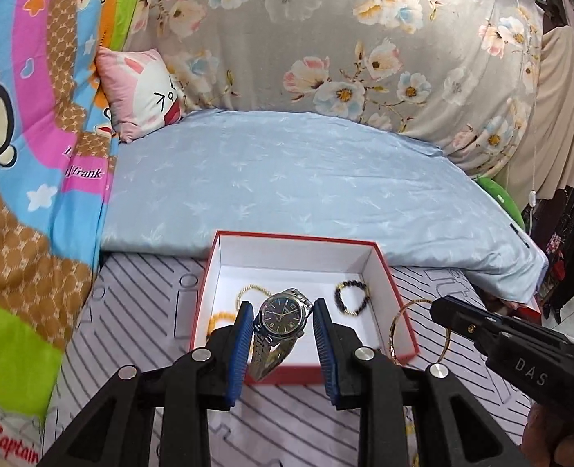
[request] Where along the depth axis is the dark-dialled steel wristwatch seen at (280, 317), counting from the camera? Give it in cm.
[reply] 11.8
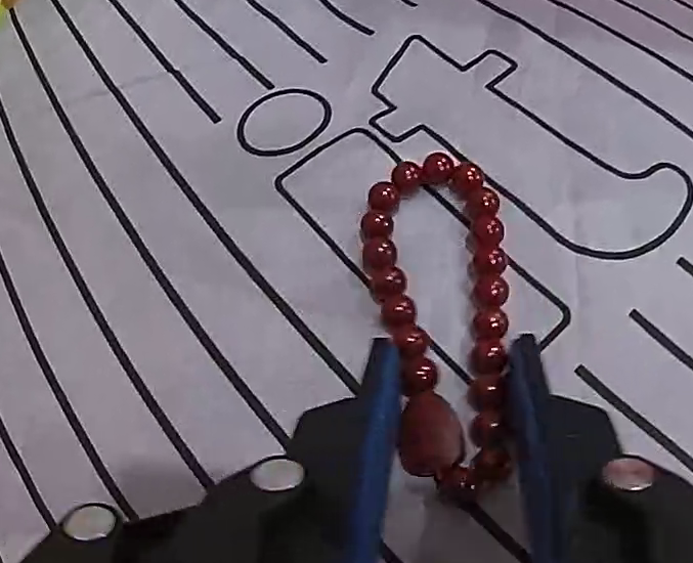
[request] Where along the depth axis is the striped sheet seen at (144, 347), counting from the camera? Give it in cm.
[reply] 14.2
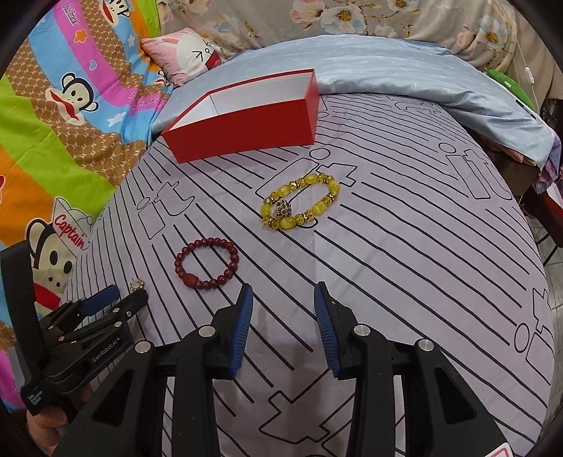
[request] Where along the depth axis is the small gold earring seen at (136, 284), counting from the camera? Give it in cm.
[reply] 19.7
